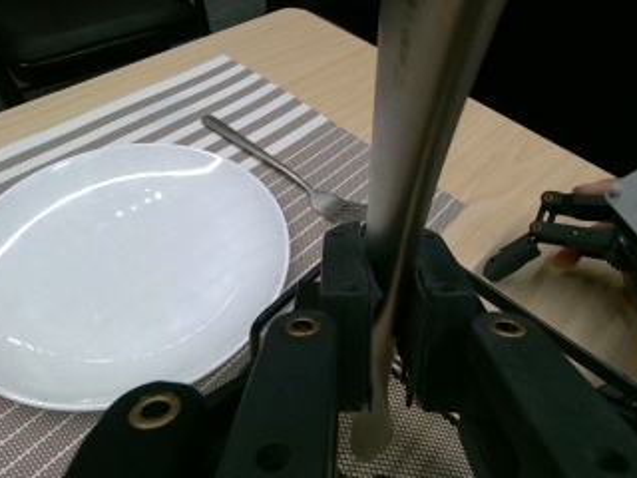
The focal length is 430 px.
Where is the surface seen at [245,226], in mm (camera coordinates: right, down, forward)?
(-51, -9, 310)

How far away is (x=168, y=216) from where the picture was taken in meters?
0.315

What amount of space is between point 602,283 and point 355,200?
0.640ft

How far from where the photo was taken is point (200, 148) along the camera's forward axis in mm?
369

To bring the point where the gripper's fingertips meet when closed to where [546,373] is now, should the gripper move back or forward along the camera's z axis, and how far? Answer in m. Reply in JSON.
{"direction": "back", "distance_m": 0.053}

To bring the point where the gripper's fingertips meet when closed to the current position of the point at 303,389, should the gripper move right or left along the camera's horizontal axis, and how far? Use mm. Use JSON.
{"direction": "left", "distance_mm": 18}

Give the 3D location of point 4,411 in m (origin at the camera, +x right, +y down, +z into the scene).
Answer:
(-0.163, 0.090, 0.234)

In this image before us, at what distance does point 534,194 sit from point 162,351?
0.314 m

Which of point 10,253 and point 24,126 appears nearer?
point 10,253

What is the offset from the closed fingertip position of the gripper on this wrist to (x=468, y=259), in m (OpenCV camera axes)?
(0.095, 0.008, 0.201)

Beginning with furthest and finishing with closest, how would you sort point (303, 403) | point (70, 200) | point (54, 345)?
point (70, 200) → point (54, 345) → point (303, 403)

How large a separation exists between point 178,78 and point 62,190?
172 mm

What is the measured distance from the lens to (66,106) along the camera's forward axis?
0.392 m

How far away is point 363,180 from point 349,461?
0.697 ft

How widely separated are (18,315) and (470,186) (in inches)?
13.16

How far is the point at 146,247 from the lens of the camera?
11.71 inches

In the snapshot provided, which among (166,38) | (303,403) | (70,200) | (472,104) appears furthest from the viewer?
(166,38)

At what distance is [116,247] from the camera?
0.296 m

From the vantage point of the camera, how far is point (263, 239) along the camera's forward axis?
300 mm

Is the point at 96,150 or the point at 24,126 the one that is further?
the point at 24,126

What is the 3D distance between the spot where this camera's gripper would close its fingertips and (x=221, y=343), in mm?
165

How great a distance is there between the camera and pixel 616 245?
244 millimetres

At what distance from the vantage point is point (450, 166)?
377 millimetres

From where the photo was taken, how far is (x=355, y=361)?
7.9 cm

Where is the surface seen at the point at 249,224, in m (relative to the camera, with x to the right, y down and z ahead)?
(-0.048, -0.011, 0.310)

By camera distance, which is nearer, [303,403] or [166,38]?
[303,403]

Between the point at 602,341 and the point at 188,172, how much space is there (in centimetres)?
31.8
